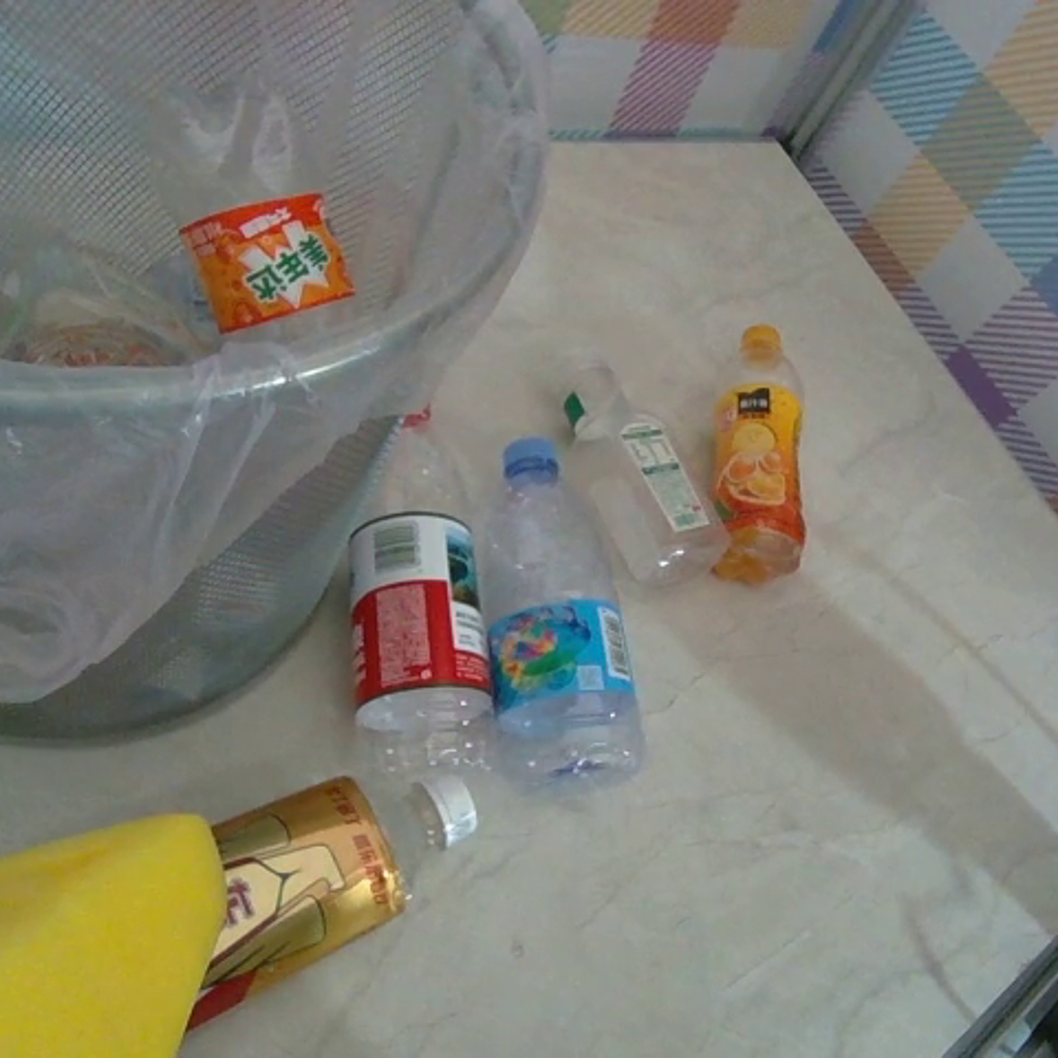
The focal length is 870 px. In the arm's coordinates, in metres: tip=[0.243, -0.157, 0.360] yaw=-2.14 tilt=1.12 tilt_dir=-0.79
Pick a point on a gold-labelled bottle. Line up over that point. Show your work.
Gold-labelled bottle: at (318, 860)
Where the gripper would land: below the image
Error right in the image ≈ -0.014 m
Error up in the image ≈ 0.064 m
Image right, in the arm's axes = (cos(yaw), sin(yaw)) = (cos(-2.14), sin(-2.14)) = (-0.539, -0.842)
Image up, in the arm's axes = (-sin(yaw), cos(yaw)) = (0.842, -0.539)
Move = error right * image right + error up * image up = -0.014 * (-0.539, -0.842) + 0.064 * (0.842, -0.539) = (0.061, -0.023) m
Goal = tip + move = (0.243, -0.157) + (0.061, -0.023) = (0.304, -0.180) m
Distance to move = sqrt(0.061^2 + (-0.023)^2) = 0.065 m
Lined up to begin with (within 0.02 m)? 0.065 >= 0.02, so no
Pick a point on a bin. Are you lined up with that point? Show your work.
Bin: at (241, 441)
Where the gripper would land: below the image
Error right in the image ≈ -0.062 m
Error up in the image ≈ 0.098 m
Image right, in the arm's axes = (cos(yaw), sin(yaw)) = (cos(-2.14), sin(-2.14)) = (-0.539, -0.842)
Image up, in the arm's axes = (-sin(yaw), cos(yaw)) = (0.842, -0.539)
Move = error right * image right + error up * image up = -0.062 * (-0.539, -0.842) + 0.098 * (0.842, -0.539) = (0.116, -0.001) m
Goal = tip + move = (0.243, -0.157) + (0.116, -0.001) = (0.359, -0.158) m
Distance to move = sqrt(0.116^2 + (-0.001)^2) = 0.116 m
Lined up (within 0.02 m)? 0.116 >= 0.02, so no
